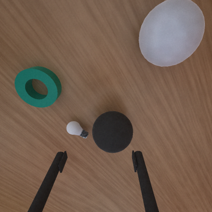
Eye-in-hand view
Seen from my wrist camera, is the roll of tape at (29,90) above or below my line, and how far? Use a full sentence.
The up/down offset of the roll of tape from the tool axis, in the gripper's own frame, is 0.058 metres up.
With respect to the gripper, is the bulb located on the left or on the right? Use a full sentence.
Relative to the gripper, the bulb is on the left.
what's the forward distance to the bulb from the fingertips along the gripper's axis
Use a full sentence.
To be level with the bulb, the gripper must still advance 0.063 metres.
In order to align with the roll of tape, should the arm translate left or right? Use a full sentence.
Relative to my fingers, the roll of tape is on my left.
